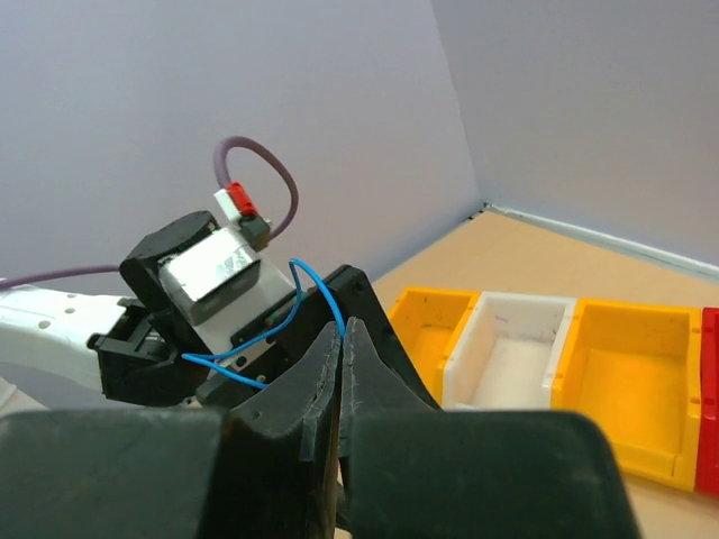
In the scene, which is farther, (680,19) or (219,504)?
(680,19)

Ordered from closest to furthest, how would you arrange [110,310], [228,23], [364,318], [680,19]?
[364,318]
[110,310]
[680,19]
[228,23]

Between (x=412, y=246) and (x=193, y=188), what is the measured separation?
0.447 m

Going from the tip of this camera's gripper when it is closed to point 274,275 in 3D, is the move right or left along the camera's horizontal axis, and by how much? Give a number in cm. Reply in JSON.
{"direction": "left", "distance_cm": 4.2}

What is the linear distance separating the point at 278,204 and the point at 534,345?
467mm

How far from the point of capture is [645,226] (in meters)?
0.655

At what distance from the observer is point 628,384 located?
1.636 feet

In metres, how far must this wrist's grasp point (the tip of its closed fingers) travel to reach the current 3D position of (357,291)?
0.103

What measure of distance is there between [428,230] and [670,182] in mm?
447

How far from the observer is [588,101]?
623 mm

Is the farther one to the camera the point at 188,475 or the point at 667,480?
the point at 667,480

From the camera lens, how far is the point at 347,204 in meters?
0.832

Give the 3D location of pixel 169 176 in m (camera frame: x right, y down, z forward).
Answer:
(-0.295, -0.147, 0.675)

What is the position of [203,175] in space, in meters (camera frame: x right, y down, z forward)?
(-0.249, -0.153, 0.698)

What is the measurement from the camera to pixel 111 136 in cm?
62.1

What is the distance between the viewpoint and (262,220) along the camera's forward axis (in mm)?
220

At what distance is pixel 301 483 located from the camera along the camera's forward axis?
2.14 inches

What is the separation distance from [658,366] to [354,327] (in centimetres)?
51.2

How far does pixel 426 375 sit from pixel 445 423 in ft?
1.982

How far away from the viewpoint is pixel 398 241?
2.988 feet

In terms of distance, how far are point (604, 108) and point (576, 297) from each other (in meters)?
0.265

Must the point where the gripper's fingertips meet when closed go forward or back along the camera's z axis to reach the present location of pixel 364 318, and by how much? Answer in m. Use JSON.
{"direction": "forward", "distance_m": 0.103}

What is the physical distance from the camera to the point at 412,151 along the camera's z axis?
0.859 m

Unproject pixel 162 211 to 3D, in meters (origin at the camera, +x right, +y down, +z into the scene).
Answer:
(-0.309, -0.095, 0.685)

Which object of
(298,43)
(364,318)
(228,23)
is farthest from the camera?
(298,43)

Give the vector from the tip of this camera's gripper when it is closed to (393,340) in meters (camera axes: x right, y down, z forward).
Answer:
(0.024, 0.020, 0.108)

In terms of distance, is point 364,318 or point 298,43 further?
point 298,43
